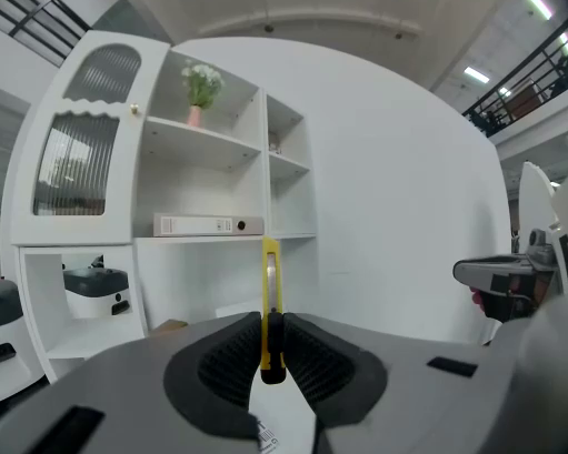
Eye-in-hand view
Q1. How far from the yellow utility knife @ x=271, y=304 is the point at x=394, y=252? Reply in plain English.
A1. The segment joining the point at x=394, y=252 and the yellow utility knife @ x=271, y=304 has a length of 950 mm.

Q2. How far from the point at x=232, y=305 is the point at x=422, y=271? Reply in plain English.
A2. The segment joining the point at x=422, y=271 and the point at x=232, y=305 has a length of 983 mm.

Q3. How far from the point at x=420, y=187 is the point at x=291, y=113? Reply in plain English.
A3. The segment joining the point at x=291, y=113 and the point at x=420, y=187 has a length of 769 mm.

Q4. How far from the point at x=289, y=124 is the point at x=252, y=155? Reply in plain English.
A4. The segment joining the point at x=252, y=155 and the point at x=289, y=124 has a length of 417 mm.

Q5. What's the z-distance of the yellow utility knife @ x=271, y=304 from the camera? Reply in plain English.
A5. The z-distance from the camera to the yellow utility knife @ x=271, y=304 is 111 mm.

Q6. The point at x=289, y=124 is how far from the camera? Reply in plain English.
A6. Seen from the camera, the point at x=289, y=124 lies at a depth of 853 mm.

